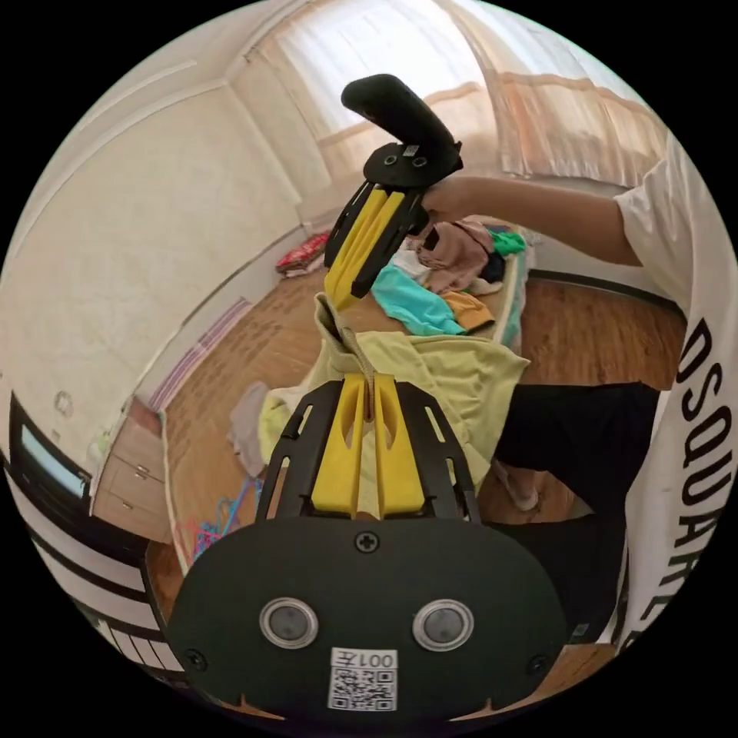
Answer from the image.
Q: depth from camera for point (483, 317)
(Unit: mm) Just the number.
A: 555
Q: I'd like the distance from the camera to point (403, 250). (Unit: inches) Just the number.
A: 29.7
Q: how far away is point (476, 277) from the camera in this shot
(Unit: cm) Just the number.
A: 63.2
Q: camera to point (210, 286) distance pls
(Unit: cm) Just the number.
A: 145.2
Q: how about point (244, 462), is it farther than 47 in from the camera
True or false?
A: False
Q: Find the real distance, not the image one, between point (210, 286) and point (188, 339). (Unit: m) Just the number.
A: 0.486
